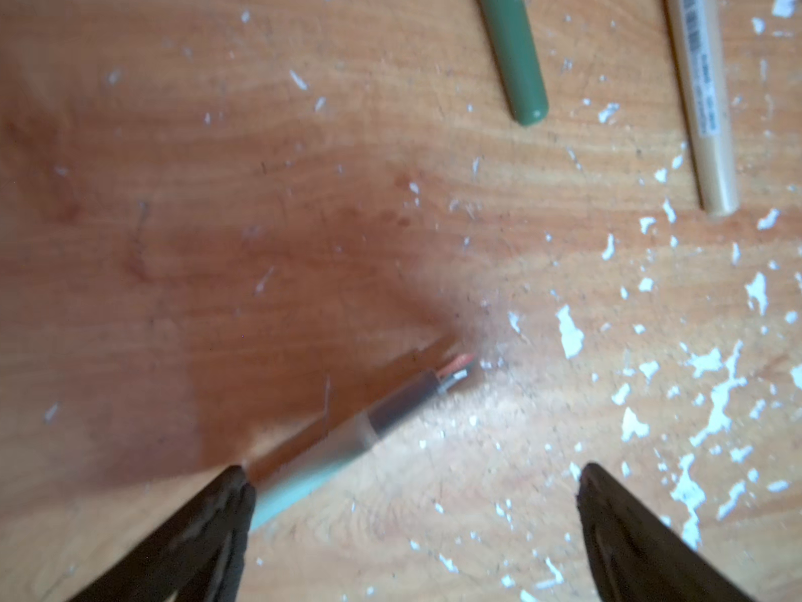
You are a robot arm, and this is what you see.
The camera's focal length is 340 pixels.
Suppose someone rolled the dark green pen seen at x=520, y=89 directly at the tan pen seen at x=708, y=109. Would it head toward the right or left of the photo?
A. right
B. left
A
Which direction, left or right as seen in the image, should the tan pen seen at x=708, y=109 be nudged to get it closer to the dark green pen seen at x=520, y=89?
A. right
B. left
B
